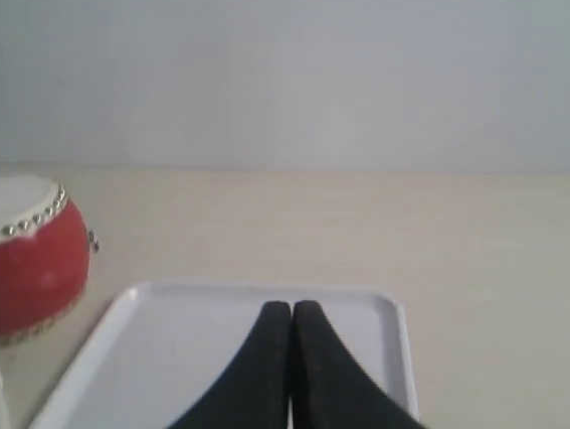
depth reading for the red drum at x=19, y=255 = 39.7 centimeters
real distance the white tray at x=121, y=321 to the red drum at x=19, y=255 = 10.3 centimeters
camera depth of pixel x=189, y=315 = 45.7 centimeters
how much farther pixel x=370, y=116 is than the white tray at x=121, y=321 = 19.8 centimeters
